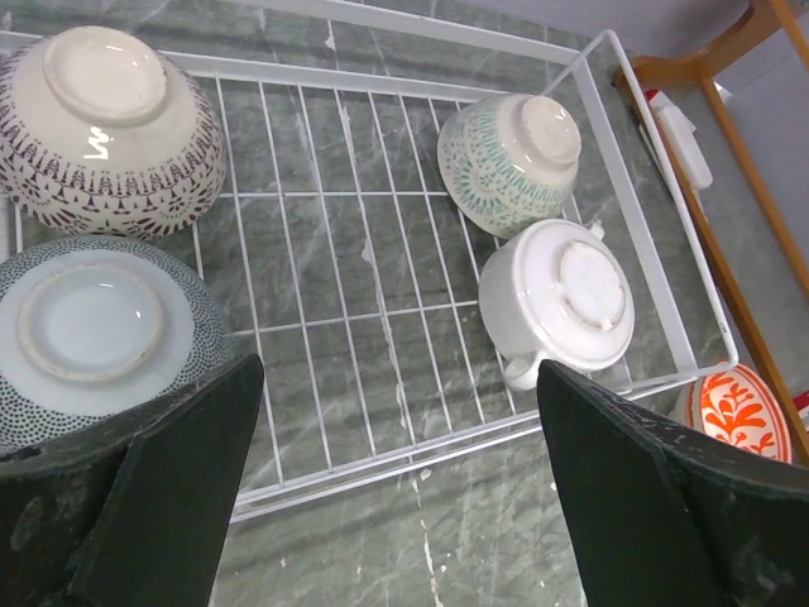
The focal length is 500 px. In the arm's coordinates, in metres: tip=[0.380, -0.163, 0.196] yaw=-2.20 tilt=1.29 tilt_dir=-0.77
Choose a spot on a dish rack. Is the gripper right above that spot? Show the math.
Dish rack: pixel (372, 426)
Where the gripper would land: (280, 440)
Offset right in the image ≈ 0.060 m
Offset up in the image ≈ 0.013 m
Image right, in the arm's axes = (cos(yaw), sin(yaw)) = (cos(-2.20), sin(-2.20)) = (-0.589, -0.808)
Image up, in the arm's axes = (-sin(yaw), cos(yaw)) = (0.808, -0.589)
Move = offset right × image right + offset up × image up = 0.060 × (-0.589, -0.808) + 0.013 × (0.808, -0.589) = (-0.025, -0.056) m
Target = tip + move = (0.380, -0.163) + (-0.025, -0.056) = (0.355, -0.219) m
Distance to move = √((-0.025)² + (-0.056)²) = 0.061 m
Lined up (within 0.02 m)? 0.061 ≥ 0.02, so no
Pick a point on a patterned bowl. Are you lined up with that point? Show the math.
Patterned bowl: pixel (510, 151)
Where the gripper would land: (280, 440)
Offset right in the image ≈ 0.113 m
Offset up in the image ≈ 0.184 m
Image right, in the arm's axes = (cos(yaw), sin(yaw)) = (cos(-2.20), sin(-2.20)) = (-0.589, -0.808)
Image up, in the arm's axes = (-sin(yaw), cos(yaw)) = (0.808, -0.589)
Move = offset right × image right + offset up × image up = 0.113 × (-0.589, -0.808) + 0.184 × (0.808, -0.589) = (0.082, -0.200) m
Target = tip + move = (0.380, -0.163) + (0.082, -0.200) = (0.462, -0.363) m
Distance to move = √(0.082² + (-0.200)²) = 0.216 m
Lined up (within 0.02 m)? 0.216 ≥ 0.02, so no
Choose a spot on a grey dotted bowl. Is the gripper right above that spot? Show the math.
Grey dotted bowl: pixel (27, 423)
Where the gripper would land: (280, 440)
Offset right in the image ≈ -0.111 m
Offset up in the image ≈ -0.012 m, after correcting for the viewing angle (in raw pixels, the point is above the landing spot)
Image right, in the arm's axes = (cos(yaw), sin(yaw)) = (cos(-2.20), sin(-2.20)) = (-0.589, -0.808)
Image up, in the arm's axes = (-sin(yaw), cos(yaw)) = (0.808, -0.589)
Move = offset right × image right + offset up × image up = -0.111 × (-0.589, -0.808) + (-0.012) × (0.808, -0.589) = (0.056, 0.097) m
Target = tip + move = (0.380, -0.163) + (0.056, 0.097) = (0.436, -0.066) m
Distance to move = √(0.056² + 0.097²) = 0.112 m
Lined up (within 0.02 m)? 0.112 ≥ 0.02, so no
